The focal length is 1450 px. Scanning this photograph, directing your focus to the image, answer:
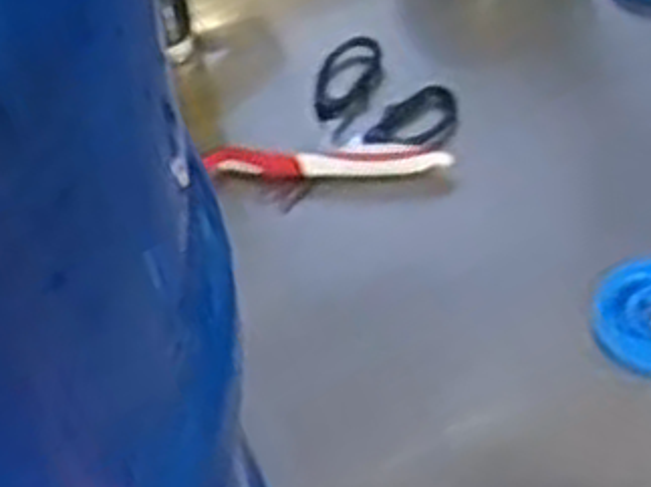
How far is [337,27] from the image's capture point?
2.865ft

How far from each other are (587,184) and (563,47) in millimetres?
100

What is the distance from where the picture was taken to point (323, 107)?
29.87 inches

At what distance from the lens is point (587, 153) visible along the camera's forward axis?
0.842 metres

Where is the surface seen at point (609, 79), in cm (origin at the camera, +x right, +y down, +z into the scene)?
(17.5, -10.1, 88.4)

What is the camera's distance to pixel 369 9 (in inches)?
34.07

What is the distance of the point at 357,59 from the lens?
0.769 meters

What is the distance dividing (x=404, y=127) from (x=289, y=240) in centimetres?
8.2

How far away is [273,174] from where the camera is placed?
0.731 m

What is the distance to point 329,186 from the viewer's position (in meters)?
0.738

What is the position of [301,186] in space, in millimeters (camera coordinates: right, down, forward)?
(-12, -29, 740)

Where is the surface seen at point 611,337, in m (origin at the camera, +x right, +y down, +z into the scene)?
(0.133, 0.044, 0.672)

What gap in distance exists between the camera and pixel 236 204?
0.741 meters

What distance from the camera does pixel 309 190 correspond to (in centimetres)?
74.7
